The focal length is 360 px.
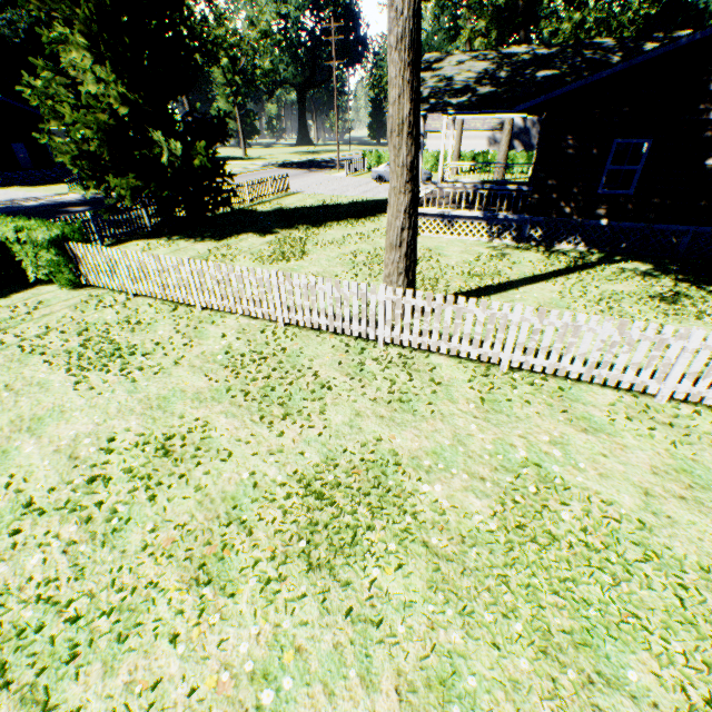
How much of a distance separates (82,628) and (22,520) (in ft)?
6.19

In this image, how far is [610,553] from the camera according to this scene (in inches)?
155

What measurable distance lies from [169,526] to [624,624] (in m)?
4.89

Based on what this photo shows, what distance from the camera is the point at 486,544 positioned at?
4031 mm

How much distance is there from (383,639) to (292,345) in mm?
5590

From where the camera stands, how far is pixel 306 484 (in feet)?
15.4

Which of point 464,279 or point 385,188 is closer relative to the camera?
point 464,279

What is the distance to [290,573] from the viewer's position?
380cm

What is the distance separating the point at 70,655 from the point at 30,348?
719 centimetres

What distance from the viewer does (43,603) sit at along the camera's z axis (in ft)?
11.8

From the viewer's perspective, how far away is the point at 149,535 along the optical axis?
4184 mm

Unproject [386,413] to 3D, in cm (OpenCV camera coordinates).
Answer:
(51, 95, 591)

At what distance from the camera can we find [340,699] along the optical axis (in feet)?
9.71

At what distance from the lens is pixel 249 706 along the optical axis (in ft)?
9.61

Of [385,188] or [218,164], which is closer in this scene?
[218,164]

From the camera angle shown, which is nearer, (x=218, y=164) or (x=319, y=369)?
(x=319, y=369)

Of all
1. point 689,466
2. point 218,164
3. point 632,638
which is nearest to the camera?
point 632,638

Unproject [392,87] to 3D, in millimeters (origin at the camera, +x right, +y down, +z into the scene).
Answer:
(651, -4835, 6406)

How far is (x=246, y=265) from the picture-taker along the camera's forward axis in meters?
12.5

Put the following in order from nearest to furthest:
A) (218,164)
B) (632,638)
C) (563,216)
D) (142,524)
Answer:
1. (632,638)
2. (142,524)
3. (563,216)
4. (218,164)

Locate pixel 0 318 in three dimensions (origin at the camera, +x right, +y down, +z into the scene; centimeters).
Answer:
(-913, -96, 915)

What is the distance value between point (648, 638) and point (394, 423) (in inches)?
139

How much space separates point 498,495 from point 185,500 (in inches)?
158
